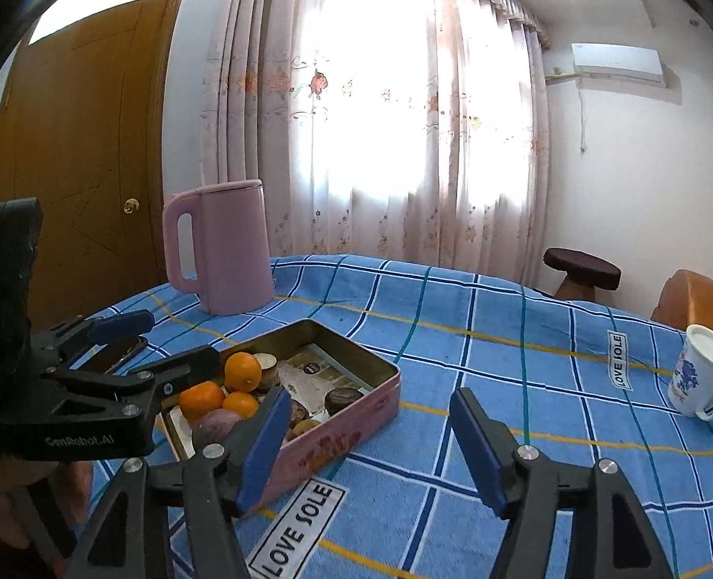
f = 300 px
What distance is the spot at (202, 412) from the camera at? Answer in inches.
8.7 inches
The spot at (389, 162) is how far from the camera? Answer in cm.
126.7 centimeters
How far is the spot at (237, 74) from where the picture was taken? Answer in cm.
78.3 centimeters
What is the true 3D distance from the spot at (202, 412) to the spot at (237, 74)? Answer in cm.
107.7 centimeters
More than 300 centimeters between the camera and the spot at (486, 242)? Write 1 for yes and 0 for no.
0
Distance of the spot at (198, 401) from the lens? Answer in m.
0.223 meters
